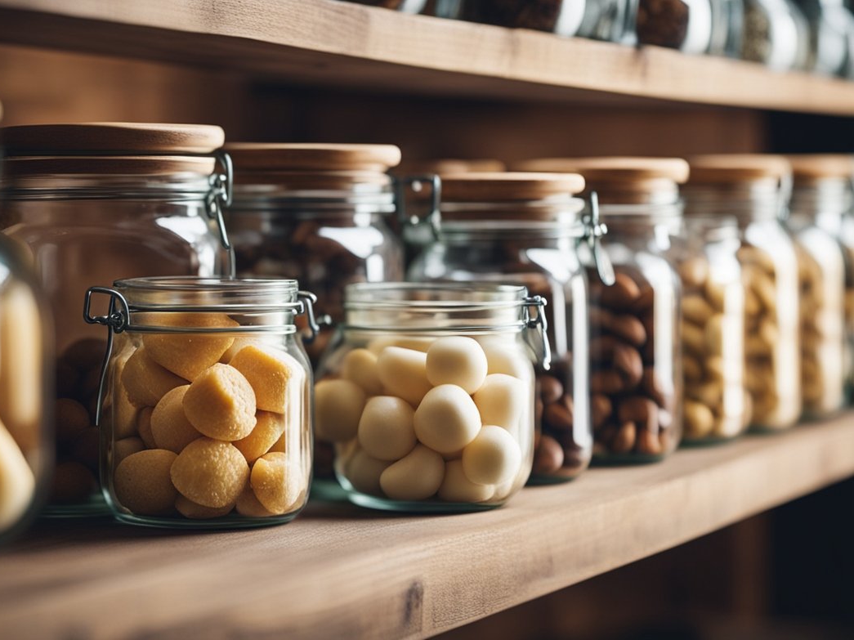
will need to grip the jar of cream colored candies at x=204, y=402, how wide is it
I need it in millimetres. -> 92 millimetres.
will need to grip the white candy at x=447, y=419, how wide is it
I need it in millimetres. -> 29 millimetres.
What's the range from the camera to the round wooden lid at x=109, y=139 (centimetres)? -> 86.0 centimetres.
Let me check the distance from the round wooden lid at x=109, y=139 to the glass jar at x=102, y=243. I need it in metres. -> 0.055 metres.
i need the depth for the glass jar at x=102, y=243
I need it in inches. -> 35.0 inches.
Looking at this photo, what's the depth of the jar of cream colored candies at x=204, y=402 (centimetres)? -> 81.0 centimetres.
